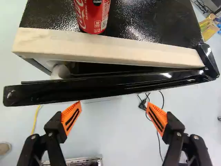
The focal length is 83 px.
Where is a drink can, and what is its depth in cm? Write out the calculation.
Location: (90, 17)
Endpoints: (76, 17), (107, 17)
Apparent size = 107 - 76 = 31 px
Physical size ≈ 5.9 cm
Depth = focal length · physical size / apparent size = 83 · 5.9 / 31 = 15.8 cm
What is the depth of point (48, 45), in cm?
15.3
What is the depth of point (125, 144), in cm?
90.6
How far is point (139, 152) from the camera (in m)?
0.923
